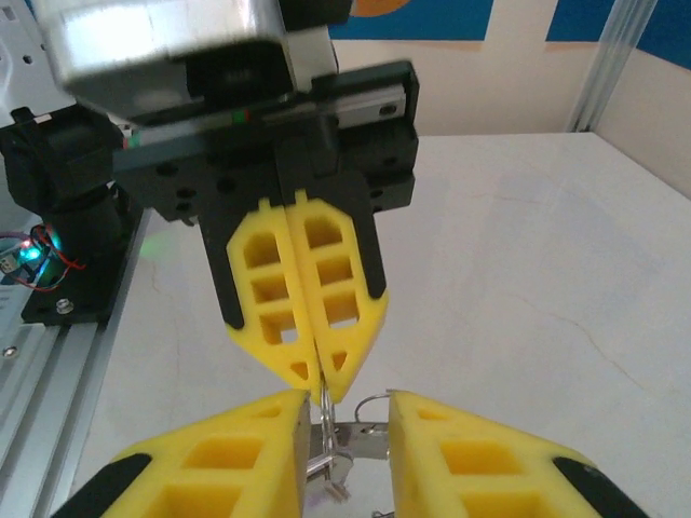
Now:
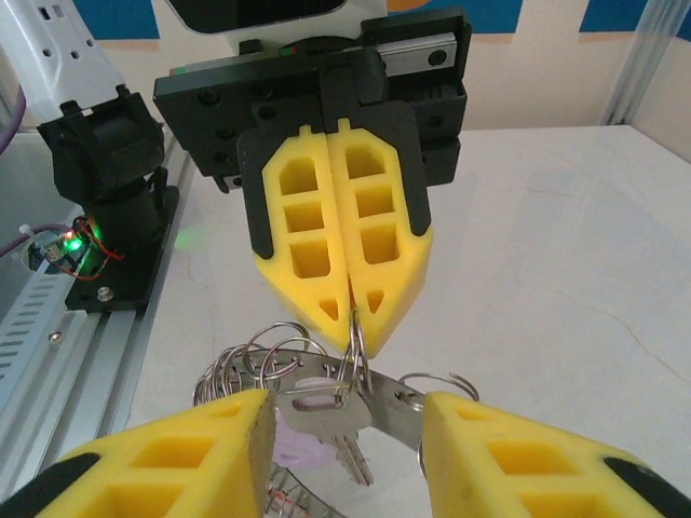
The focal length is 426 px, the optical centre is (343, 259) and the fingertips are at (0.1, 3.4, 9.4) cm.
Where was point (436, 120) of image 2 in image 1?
[391, 159]
